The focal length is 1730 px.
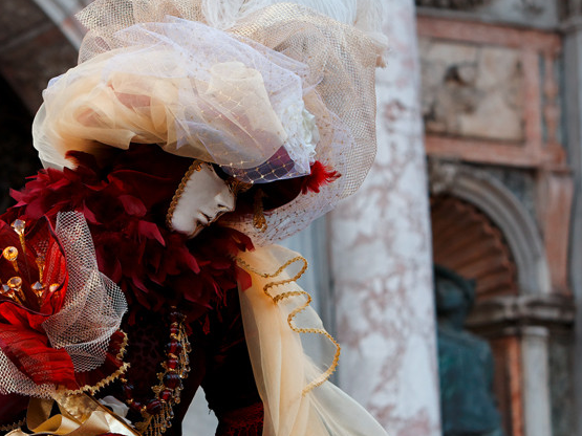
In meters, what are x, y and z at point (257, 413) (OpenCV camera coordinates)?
(-0.06, 0.35, 3.10)

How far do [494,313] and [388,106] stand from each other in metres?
1.91

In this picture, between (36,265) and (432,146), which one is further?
(432,146)

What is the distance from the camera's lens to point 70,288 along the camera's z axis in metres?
2.66

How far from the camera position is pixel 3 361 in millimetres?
2606

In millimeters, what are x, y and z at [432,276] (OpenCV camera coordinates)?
(626, 257, 7710)

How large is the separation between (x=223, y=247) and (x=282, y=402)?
11.3 inches

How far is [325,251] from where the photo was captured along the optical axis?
764 cm

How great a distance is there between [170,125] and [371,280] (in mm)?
4505

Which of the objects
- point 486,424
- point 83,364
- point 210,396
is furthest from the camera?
point 486,424

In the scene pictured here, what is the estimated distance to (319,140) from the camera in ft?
10.1

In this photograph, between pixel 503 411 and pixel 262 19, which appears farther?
pixel 503 411

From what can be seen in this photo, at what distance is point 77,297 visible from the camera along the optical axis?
2.65 m

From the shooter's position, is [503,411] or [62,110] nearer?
[62,110]

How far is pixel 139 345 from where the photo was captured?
2899 millimetres

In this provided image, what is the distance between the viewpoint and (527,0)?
8972 mm

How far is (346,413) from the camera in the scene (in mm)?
3128

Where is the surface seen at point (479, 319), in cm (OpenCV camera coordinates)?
(97, 52, 894)

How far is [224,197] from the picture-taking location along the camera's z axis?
2.92 m

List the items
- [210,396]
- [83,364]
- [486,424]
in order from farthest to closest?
[486,424], [210,396], [83,364]

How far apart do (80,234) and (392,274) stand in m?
4.61

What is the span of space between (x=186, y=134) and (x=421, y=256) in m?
4.62

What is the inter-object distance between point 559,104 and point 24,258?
662 cm
